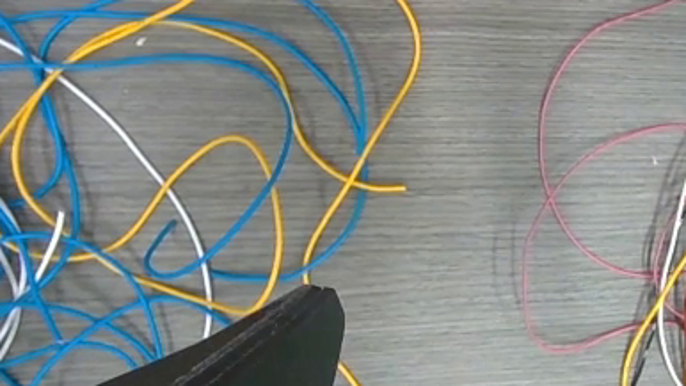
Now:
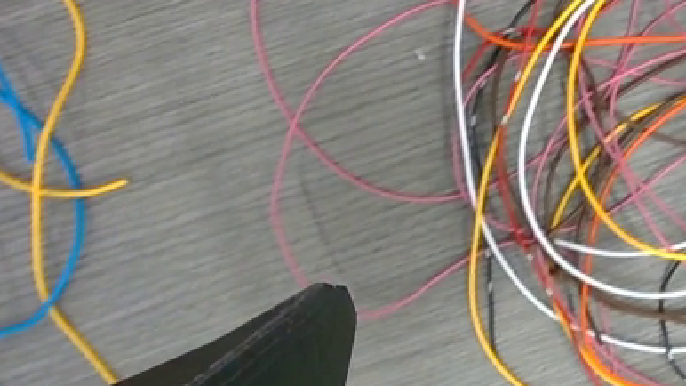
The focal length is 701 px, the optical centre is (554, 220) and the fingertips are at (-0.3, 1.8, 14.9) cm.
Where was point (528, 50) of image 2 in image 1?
out of view
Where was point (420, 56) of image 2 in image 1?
[654, 161]
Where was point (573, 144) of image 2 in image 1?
out of view
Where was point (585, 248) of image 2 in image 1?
out of view
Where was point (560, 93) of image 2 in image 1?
out of view
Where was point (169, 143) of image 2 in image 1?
[446, 168]
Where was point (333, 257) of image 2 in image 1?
[535, 295]
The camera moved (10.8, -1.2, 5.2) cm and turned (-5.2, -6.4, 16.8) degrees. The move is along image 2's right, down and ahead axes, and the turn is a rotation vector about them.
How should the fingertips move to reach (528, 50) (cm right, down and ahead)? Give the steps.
Same point in image 1: out of view, so can't triangulate
Estimated depth ≈ 23.5 cm
Right of the camera = (x − centre x) × depth / focal length = (528 − 554) × 23.5 / 701 = -0.9 cm
Down from the camera = (y − centre y) × depth / focal length = (50 − 220) × 23.5 / 701 = -5.7 cm
Offset = (right, down, depth) − fingertips = (-0.9, -5.7, 23.5) − (-0.3, 1.8, 14.9) = (-0.6, -7.5, 8.6) cm
Is that point where the fingertips would close? no
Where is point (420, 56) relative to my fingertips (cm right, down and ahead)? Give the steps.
Same point in image 1: (654, 161)
Lens distortion: small
Without the rotation = (654, 161) rotated by (5.2, 6.4, -16.8) degrees = (705, 56)
Parallax in x = 705 − 420 = 285 px
Pixels from centre = 705 − 554 = 151 px
Depth = (focal length × move right − pixels from centre × move ahead) / parallax = (701 × 10.8 − 151 × 5.2) / 285 = (7570.8 − 785.2) / 285 = 6785.6 / 285 = 23.8 cm
Right of the camera = (x − centre x) × depth / focal length = (420 − 554) × 23.8 / 701 = -4.5 cm
Down from the camera = (y − centre y) × depth / focal length = (56 − 220) × 23.8 / 701 = -5.6 cm
Offset = (right, down, depth) − fingertips = (-4.5, -5.6, 23.8) − (-0.3, 1.8, 14.9) = (-4.2, -7.4, 8.9) cm
Is that point where the fingertips would close? no
